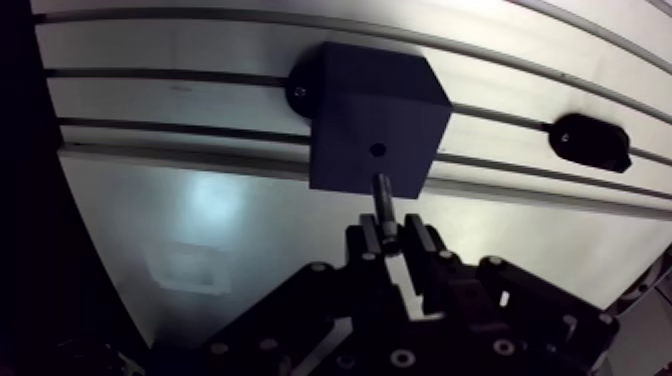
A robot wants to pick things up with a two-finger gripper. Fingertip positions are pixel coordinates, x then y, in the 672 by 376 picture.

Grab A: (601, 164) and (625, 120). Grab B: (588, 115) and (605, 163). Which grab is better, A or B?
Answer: A

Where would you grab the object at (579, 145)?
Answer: [[589, 170], [606, 108]]

